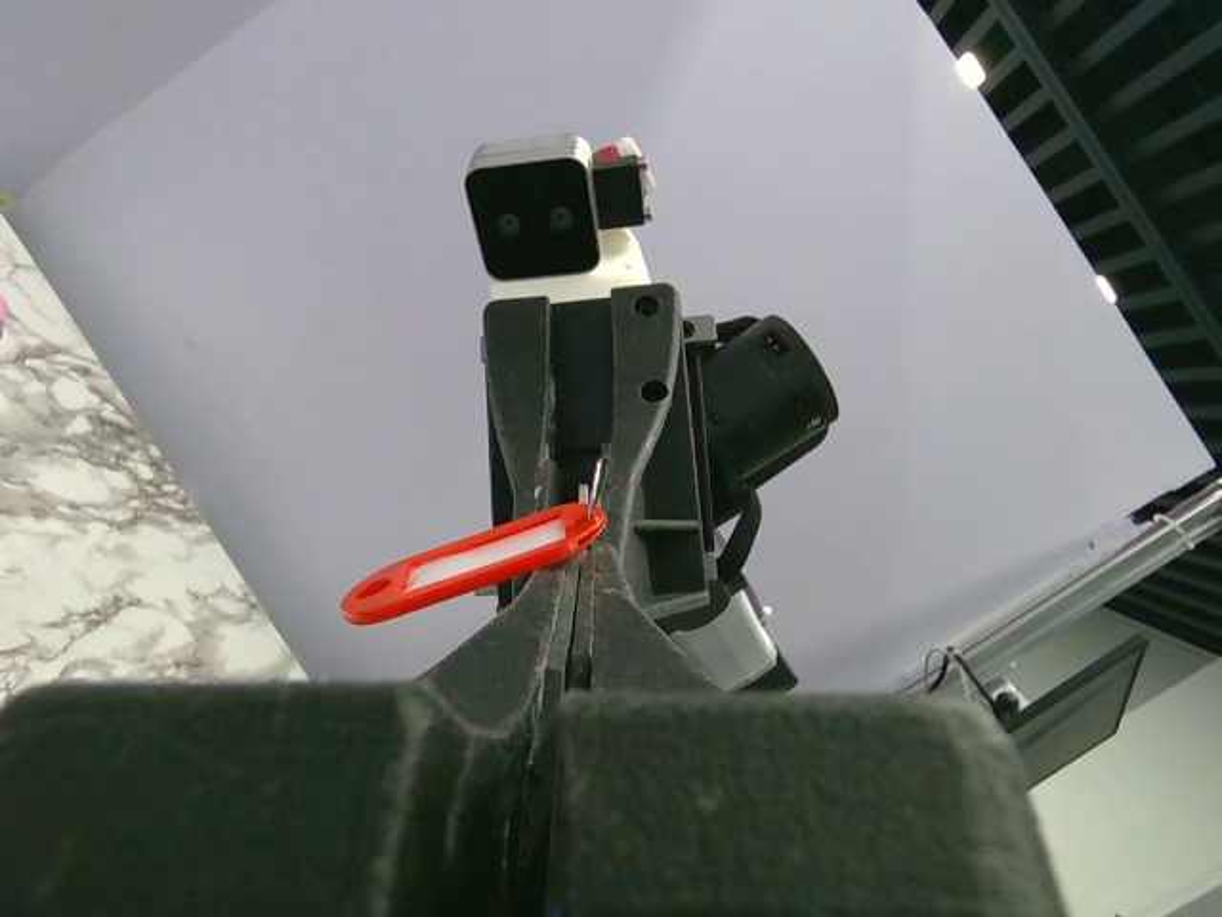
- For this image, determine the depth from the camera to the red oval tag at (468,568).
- approx. 12.4 cm
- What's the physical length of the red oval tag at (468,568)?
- approx. 4.8 cm
